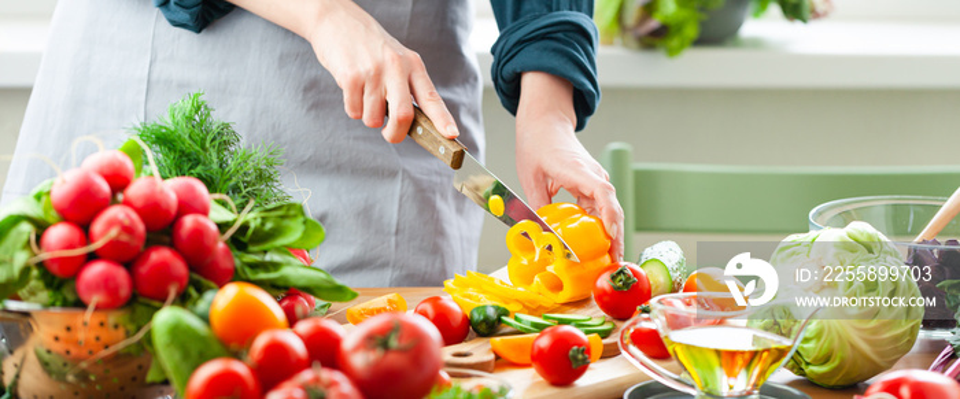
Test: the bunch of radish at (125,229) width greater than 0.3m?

No.

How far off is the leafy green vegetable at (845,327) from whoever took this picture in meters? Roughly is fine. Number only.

1.1

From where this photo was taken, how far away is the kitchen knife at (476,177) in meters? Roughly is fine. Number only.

1.4

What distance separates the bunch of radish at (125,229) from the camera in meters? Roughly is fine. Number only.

1.0

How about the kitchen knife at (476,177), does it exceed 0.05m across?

No.

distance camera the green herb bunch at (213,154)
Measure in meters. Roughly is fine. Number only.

1.3

